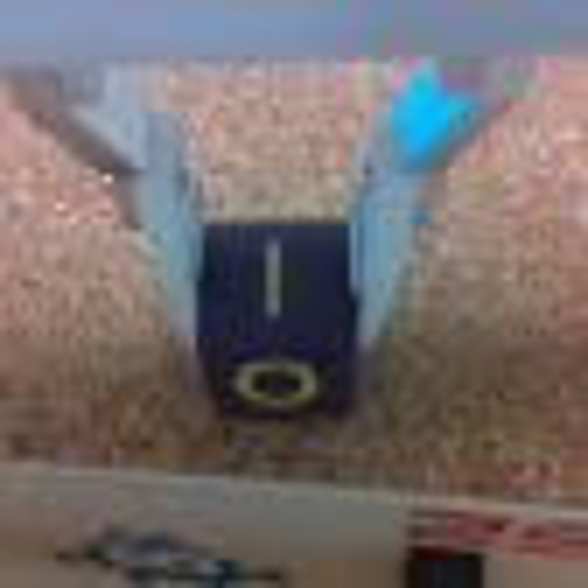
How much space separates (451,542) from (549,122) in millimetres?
134

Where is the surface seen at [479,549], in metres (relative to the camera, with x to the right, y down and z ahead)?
(0.050, 0.072, 0.208)

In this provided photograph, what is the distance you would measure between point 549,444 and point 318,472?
0.06 m

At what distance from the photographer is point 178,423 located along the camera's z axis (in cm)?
18.9

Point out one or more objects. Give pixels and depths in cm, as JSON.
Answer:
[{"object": "purple block", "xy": [276, 325], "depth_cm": 17.6}]

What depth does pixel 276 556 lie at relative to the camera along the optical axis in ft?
0.83

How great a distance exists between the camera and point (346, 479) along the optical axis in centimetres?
18.0

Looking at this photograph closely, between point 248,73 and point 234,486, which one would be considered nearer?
point 234,486

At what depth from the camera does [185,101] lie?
25.4cm

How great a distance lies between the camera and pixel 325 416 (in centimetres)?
18.6

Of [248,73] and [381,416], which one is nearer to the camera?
[381,416]

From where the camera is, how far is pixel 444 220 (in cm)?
21.9

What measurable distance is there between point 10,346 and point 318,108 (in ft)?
0.41

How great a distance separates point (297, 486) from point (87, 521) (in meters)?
0.09

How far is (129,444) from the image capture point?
0.19 meters

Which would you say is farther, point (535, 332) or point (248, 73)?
point (248, 73)

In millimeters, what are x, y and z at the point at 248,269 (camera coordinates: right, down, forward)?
(-13, -6, 183)

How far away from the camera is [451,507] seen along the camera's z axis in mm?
178
